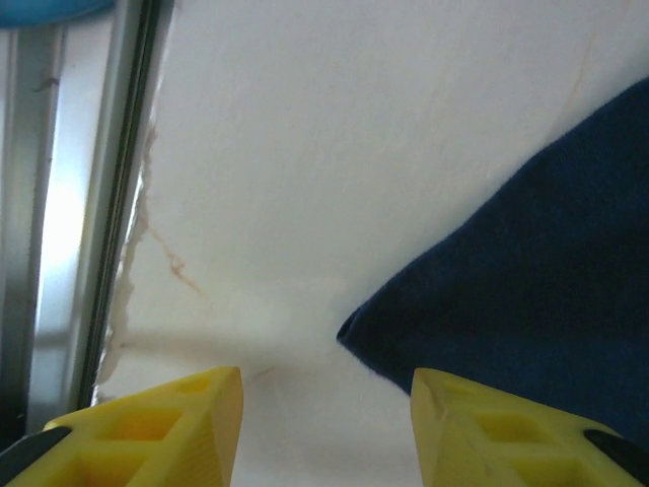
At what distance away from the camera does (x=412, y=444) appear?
0.136 m

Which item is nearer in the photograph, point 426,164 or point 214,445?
point 214,445

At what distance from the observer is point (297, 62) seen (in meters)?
0.085

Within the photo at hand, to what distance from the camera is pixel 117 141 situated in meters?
0.090

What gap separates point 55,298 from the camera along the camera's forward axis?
0.345 feet

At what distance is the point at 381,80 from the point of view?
88 mm

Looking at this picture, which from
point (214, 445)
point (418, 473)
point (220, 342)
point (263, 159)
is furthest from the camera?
point (418, 473)

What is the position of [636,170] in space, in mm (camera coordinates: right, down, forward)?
(77, -18, 96)

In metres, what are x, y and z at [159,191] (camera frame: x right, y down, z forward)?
(-0.039, -0.013, 0.095)

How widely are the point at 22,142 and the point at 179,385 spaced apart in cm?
6.4

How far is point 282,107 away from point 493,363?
9.5cm

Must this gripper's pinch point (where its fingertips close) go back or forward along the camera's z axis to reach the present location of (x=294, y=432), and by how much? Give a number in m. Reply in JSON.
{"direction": "forward", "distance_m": 0.036}

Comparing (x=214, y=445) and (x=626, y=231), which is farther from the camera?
(x=626, y=231)

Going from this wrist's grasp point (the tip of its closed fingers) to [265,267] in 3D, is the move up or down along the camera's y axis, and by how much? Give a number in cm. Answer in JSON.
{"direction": "up", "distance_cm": 2.7}

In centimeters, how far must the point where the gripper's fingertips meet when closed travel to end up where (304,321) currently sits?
2.3

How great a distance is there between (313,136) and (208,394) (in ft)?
0.194

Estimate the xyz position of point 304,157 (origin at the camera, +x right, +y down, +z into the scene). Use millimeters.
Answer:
(-4, -20, 94)

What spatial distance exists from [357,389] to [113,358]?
2.87 inches

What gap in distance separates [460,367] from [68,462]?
10.1 centimetres

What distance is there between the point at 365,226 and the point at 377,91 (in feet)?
0.106

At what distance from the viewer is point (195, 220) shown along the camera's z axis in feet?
0.323

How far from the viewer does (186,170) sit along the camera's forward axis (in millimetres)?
93

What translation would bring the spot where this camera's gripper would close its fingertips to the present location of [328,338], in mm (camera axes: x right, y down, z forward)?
(0, -6, 21)

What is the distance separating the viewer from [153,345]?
11.3 cm

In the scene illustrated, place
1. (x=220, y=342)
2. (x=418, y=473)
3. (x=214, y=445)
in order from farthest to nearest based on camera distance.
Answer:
(x=418, y=473) → (x=220, y=342) → (x=214, y=445)

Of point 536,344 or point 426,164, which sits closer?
point 426,164

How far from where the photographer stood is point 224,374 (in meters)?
0.084
